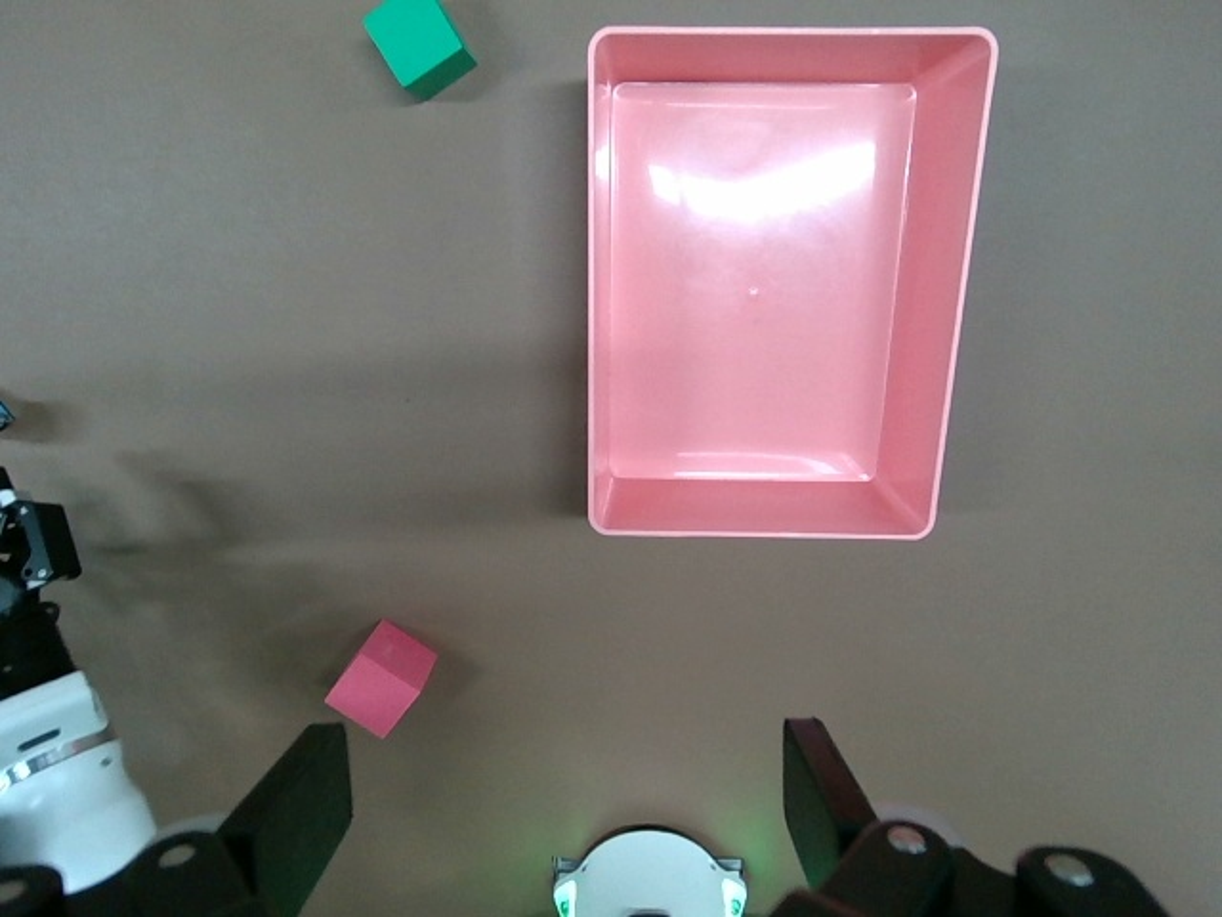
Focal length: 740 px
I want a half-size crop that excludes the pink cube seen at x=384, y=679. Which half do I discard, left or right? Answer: left
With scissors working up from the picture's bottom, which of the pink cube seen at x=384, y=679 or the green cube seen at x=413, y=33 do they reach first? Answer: the pink cube
